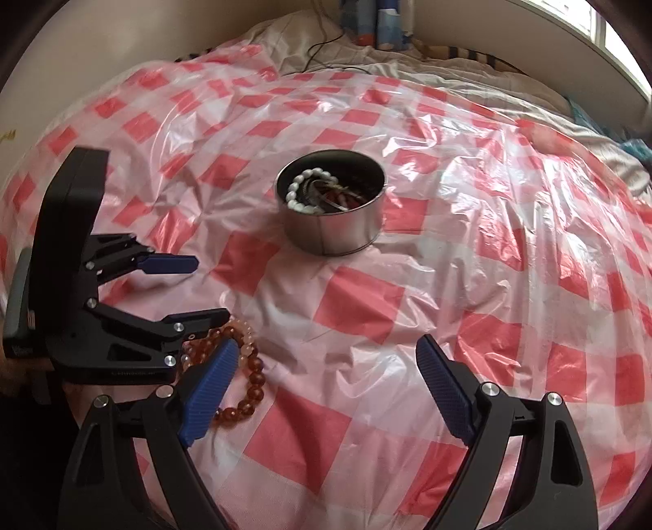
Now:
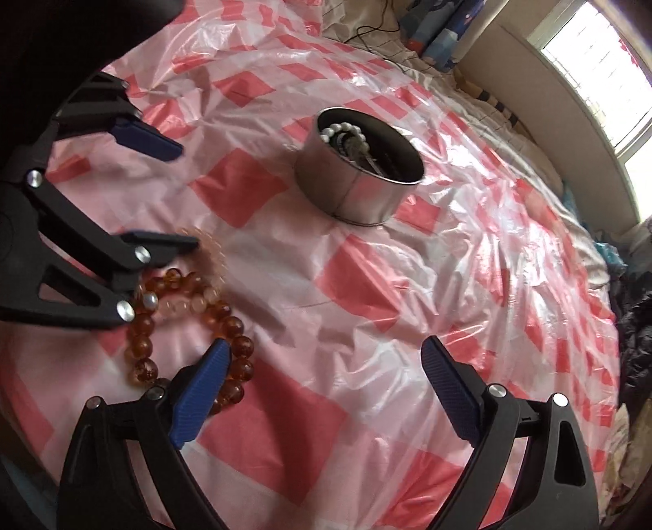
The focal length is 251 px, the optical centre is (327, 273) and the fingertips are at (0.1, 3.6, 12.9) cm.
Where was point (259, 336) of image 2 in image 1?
[280, 371]
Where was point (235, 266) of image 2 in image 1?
[254, 323]
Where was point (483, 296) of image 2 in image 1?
[495, 269]
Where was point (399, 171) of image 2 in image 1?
[373, 186]
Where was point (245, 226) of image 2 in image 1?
[255, 291]
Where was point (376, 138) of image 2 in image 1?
[344, 166]
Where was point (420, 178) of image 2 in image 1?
[380, 190]
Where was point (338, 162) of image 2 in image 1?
[301, 216]
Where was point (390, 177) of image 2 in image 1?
[362, 199]
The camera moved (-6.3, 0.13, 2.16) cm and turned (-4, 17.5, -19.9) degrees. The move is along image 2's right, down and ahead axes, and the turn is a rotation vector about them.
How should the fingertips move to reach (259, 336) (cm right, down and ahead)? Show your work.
Same point in image 1: (280, 371)
Lens distortion: small
Corrected for the turn = (280, 371) rotated by (4, -17.5, 19.9) degrees = (164, 325)
Disparity in x = 164 - 259 = -95 px
Pixels from centre = 164 - 327 = -163 px
Depth = (focal length · move right - pixels from centre · move ahead) / disparity = (251 · (-6.3) - (-163) · 2.16) / (-95) = (-1581.3 - (-352.08)) / (-95) = -1229.22 / (-95) = 12.9 cm
Right of the camera ≈ -3.6 cm
Down from the camera ≈ 3.4 cm
Offset = (right, down, depth) - fingertips = (-3.6, 3.4, 12.9) - (0.1, 3.6, 12.9) = (-3.7, -0.2, 0.0) cm
Would closing now pinch that exact spot? maybe
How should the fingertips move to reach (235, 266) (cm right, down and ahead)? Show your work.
Same point in image 1: (254, 323)
Lens distortion: small
Corrected for the turn = (254, 323) rotated by (4, -17.5, 19.9) degrees = (150, 265)
Disparity in x = 150 - 235 = -85 px
Pixels from centre = 150 - 327 = -177 px
Depth = (focal length · move right - pixels from centre · move ahead) / disparity = (251 · (-6.3) - (-177) · 2.16) / (-85) = (-1581.3 - (-382.32)) / (-85) = -1198.98 / (-85) = 14.1 cm
Right of the camera ≈ -5.4 cm
Down from the camera ≈ -0.5 cm
Offset = (right, down, depth) - fingertips = (-5.4, -0.5, 14.1) - (0.1, 3.6, 12.9) = (-5.5, -4.1, 1.2) cm
Would closing now pinch that exact spot? no
